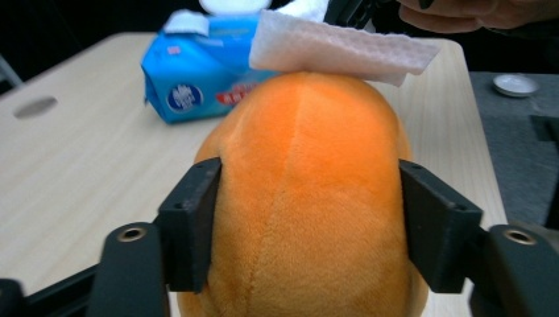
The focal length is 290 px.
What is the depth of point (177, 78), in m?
0.268
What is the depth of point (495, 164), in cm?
99.4
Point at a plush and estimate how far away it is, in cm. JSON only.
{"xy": [309, 143], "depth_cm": 7.9}
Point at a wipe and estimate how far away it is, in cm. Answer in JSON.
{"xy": [297, 44], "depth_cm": 10.7}
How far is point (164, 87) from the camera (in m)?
0.272
